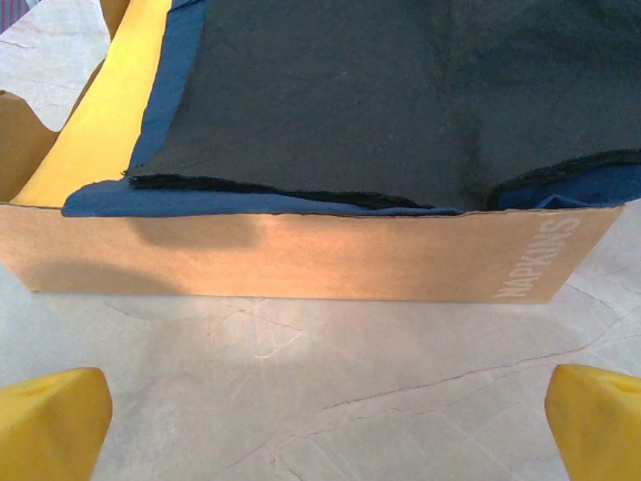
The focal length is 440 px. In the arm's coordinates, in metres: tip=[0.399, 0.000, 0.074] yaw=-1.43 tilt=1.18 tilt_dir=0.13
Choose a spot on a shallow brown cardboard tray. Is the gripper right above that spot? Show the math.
Shallow brown cardboard tray: pixel (307, 258)
Going straight down, the gripper lands at: (320, 458)
Error right in the image ≈ -0.005 m
Error up in the image ≈ 0.053 m
Image right, in the arm's axes = (cos(yaw), sin(yaw)) = (cos(-1.43), sin(-1.43)) = (0.140, -0.990)
Image up, in the arm's axes = (-sin(yaw), cos(yaw)) = (0.990, 0.140)
Move = error right * image right + error up * image up = -0.005 * (0.140, -0.990) + 0.053 * (0.990, 0.140) = (0.052, 0.012) m
Target = tip + move = (0.399, 0.000) + (0.052, 0.012) = (0.451, 0.012) m
Distance to move = sqrt(0.052^2 + 0.012^2) = 0.053 m
Lined up (within 0.02 m)? 0.053 >= 0.02, so no
